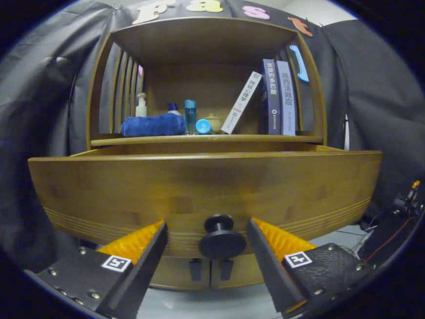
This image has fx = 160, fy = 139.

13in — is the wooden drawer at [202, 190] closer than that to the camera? Yes
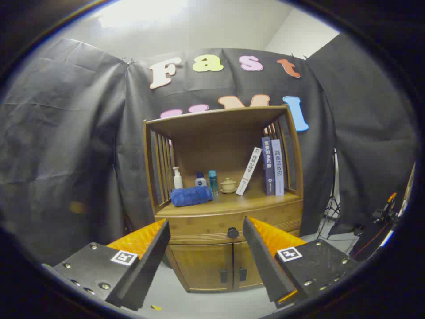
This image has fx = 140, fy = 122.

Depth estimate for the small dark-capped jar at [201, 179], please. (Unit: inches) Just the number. 29.7
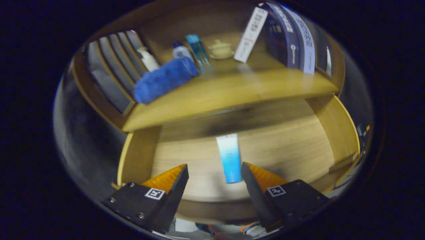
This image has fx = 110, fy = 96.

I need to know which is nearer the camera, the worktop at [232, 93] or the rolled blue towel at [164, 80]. worktop
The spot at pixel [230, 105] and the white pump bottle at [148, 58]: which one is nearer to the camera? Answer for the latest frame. spot at pixel [230, 105]
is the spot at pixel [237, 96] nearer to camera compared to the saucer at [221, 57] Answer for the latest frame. Yes
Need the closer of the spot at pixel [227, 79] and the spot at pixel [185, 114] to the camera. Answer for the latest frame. spot at pixel [185, 114]
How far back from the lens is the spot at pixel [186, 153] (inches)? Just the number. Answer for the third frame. 10.5
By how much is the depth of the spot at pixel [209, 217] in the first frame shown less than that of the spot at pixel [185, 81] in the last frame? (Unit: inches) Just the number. 4.2
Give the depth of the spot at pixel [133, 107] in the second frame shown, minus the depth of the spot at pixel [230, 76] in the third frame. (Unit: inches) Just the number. 24.2
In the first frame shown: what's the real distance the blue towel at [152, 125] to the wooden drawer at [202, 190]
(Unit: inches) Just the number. 12.2
